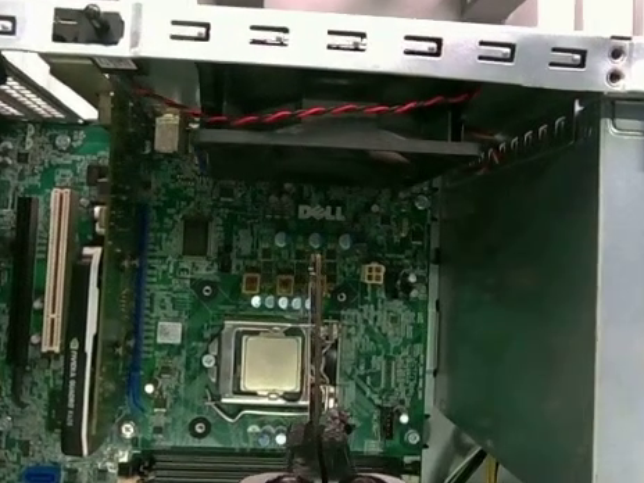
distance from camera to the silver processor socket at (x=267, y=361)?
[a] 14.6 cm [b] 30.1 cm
b

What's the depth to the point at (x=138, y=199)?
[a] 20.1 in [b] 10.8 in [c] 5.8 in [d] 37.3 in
b

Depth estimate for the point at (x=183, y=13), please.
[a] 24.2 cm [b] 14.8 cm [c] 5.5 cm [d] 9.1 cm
b

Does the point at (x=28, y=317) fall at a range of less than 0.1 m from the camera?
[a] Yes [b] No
b

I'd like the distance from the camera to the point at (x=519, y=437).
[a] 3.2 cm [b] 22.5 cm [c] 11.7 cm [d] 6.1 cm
b

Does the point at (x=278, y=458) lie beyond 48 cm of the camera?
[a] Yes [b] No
b

